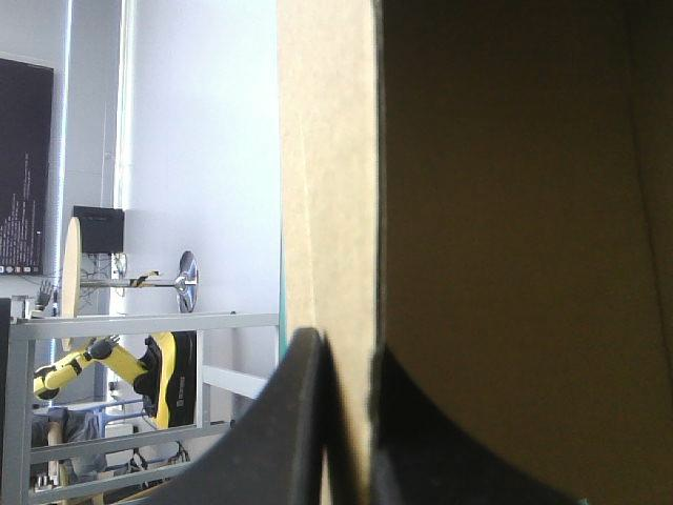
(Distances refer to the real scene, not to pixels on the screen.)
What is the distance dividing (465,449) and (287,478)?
2.4 cm

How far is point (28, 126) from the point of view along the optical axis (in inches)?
141.50

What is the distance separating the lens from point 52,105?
3.69m

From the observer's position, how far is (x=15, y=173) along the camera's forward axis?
3517mm

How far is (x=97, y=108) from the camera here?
12.489 ft

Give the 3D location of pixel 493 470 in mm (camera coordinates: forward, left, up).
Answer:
(64, -20, -30)

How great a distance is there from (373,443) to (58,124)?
414.5 centimetres

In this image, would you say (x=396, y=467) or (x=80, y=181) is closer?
(x=396, y=467)

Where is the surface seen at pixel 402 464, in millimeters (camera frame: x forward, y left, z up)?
(66, -9, -30)

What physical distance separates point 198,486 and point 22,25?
14.374ft

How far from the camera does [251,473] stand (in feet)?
0.21

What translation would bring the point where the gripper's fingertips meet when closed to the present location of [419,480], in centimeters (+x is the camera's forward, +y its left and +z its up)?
(-5.8, -0.9, 0.2)

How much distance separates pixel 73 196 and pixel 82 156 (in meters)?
0.30

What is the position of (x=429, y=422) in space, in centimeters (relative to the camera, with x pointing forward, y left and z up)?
(7.7, -1.4, -2.9)

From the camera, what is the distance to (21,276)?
3443 millimetres

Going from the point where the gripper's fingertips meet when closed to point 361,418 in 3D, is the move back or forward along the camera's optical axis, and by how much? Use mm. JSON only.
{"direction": "back", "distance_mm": 41}

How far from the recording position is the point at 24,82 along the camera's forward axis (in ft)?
11.85

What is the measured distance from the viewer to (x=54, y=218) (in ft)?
11.71

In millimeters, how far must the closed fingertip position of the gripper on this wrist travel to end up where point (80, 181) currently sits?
3974

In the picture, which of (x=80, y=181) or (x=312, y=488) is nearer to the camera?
(x=312, y=488)

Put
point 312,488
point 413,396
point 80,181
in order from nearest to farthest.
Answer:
1. point 312,488
2. point 413,396
3. point 80,181

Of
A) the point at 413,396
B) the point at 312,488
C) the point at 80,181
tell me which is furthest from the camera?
the point at 80,181

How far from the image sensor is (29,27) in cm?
365.2

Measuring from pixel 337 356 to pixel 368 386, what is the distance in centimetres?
1.6

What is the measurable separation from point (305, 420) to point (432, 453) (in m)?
0.02
